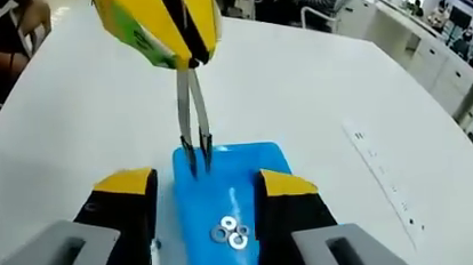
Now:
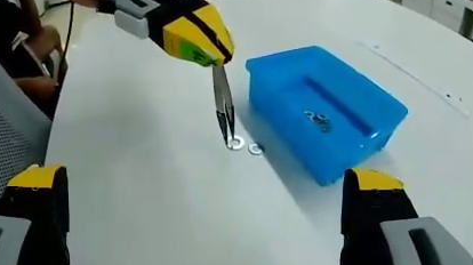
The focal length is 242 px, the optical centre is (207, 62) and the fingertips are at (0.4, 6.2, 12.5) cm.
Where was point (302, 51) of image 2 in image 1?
[255, 146]
